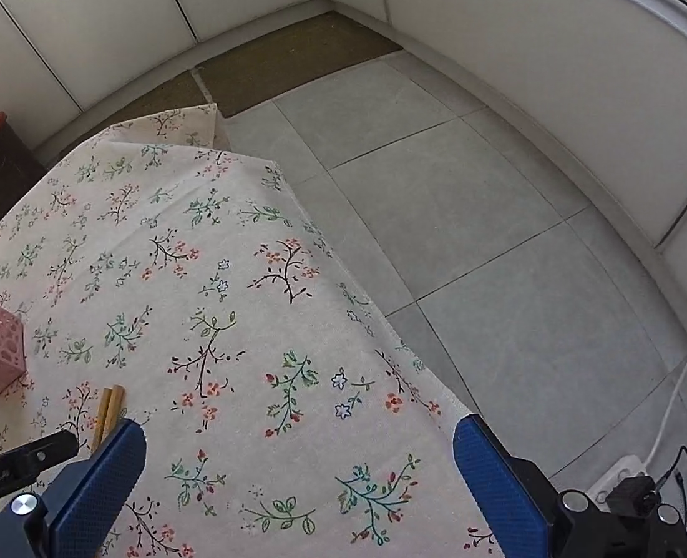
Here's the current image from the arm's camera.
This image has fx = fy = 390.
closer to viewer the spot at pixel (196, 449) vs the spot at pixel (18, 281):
spot at pixel (196, 449)
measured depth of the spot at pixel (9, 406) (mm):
246
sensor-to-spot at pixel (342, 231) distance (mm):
603
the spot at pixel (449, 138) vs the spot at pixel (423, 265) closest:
spot at pixel (423, 265)
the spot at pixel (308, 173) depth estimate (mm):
678
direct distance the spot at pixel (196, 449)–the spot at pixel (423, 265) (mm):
418
